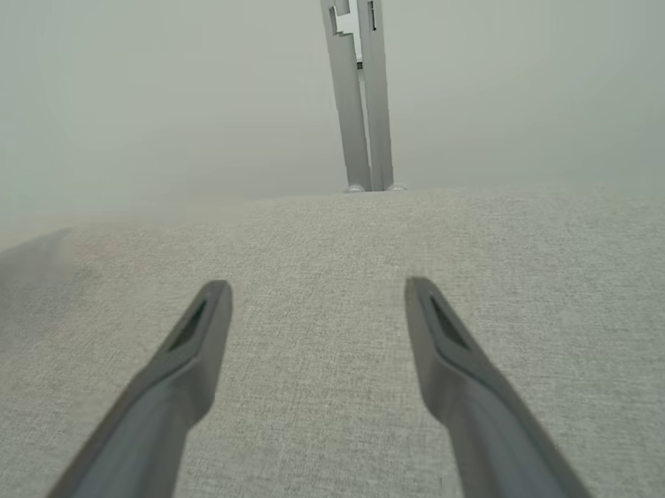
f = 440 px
Operator: What is the depth value of the spot at (x=49, y=126)?
[a] 1692 mm [b] 791 mm
Robot: [b]
Operator: What distance separates the spot at (x=491, y=471) from the camera?
[a] 40 mm [b] 65 mm
Robot: [b]
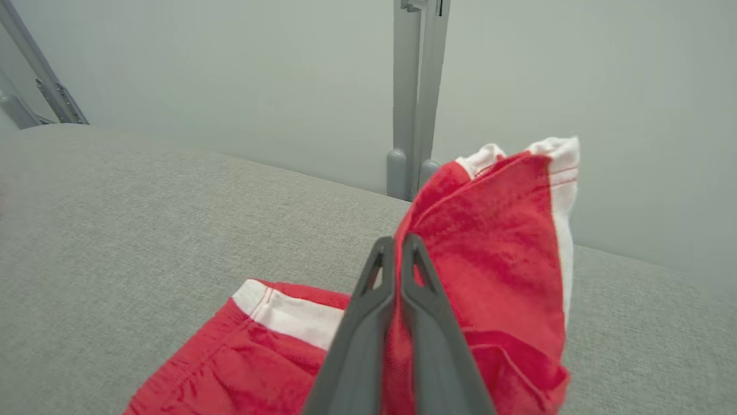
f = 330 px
Operator: What is the depth value of the spot at (x=645, y=83)?
[a] 386 mm [b] 190 mm
Robot: [a]
Operator: What distance separates the spot at (x=110, y=267) from the camera?
[a] 145 mm [b] 271 mm
Robot: [b]
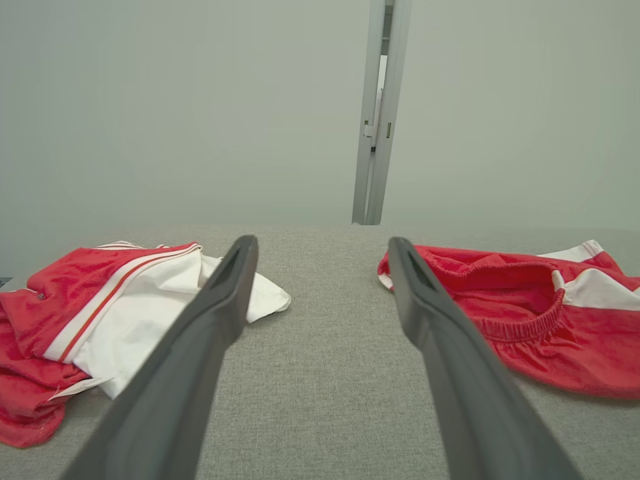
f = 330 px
Operator: What is the depth value of the spot at (x=117, y=111)?
[a] 695 mm [b] 82 mm [c] 167 mm [d] 341 mm
Robot: [a]
Operator: What distance separates the spot at (x=611, y=300) from the camera?
[a] 284 mm [b] 132 mm [c] 29 mm [d] 62 mm
Robot: [a]
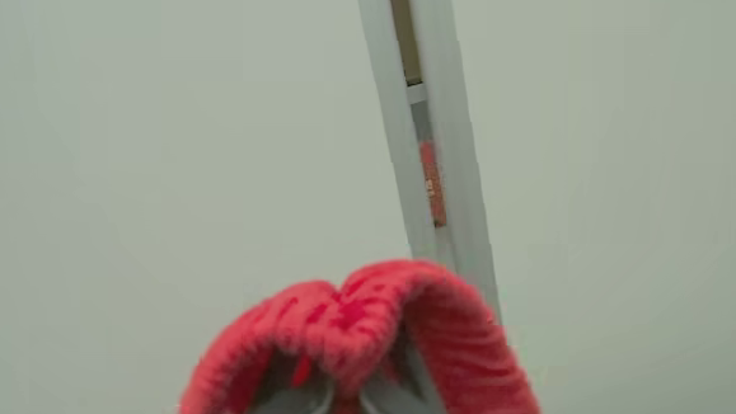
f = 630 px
Operator: What is the depth value of the spot at (x=239, y=161)?
[a] 555 mm [b] 263 mm
Robot: [a]
Operator: What distance separates the spot at (x=479, y=197) from the camera?
[a] 1198 mm [b] 626 mm
Robot: [b]
